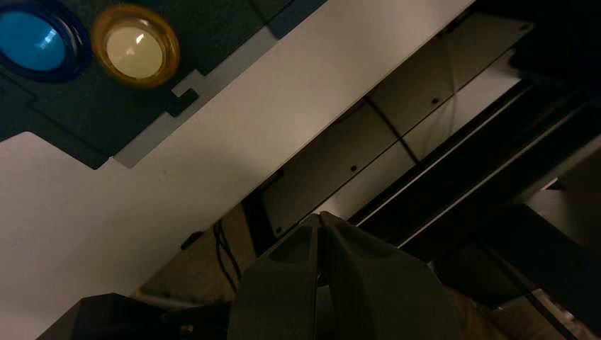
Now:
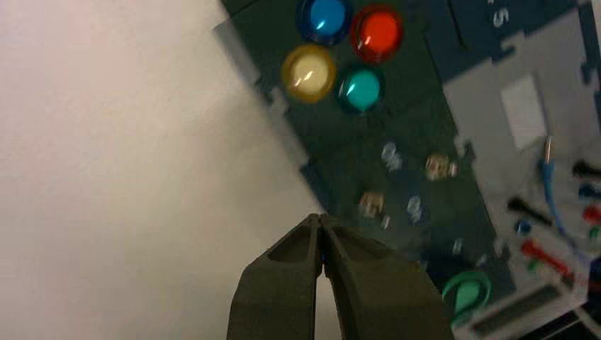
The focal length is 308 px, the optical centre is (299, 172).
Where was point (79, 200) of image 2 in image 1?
out of view
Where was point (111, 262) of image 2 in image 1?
out of view
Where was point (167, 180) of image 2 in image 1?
out of view
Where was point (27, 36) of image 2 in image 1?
out of view
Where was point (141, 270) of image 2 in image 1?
out of view
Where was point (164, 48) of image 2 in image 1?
out of view
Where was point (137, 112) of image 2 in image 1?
out of view
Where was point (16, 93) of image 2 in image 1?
out of view
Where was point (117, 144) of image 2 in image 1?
out of view
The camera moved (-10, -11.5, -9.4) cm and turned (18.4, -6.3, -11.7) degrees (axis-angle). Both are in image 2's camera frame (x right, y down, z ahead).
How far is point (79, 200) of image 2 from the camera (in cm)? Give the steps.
In image 1: out of view, so can't triangulate
Depth ≈ 27.5 cm
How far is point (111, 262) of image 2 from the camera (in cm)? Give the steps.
In image 1: out of view, so can't triangulate
Depth ≈ 29.8 cm
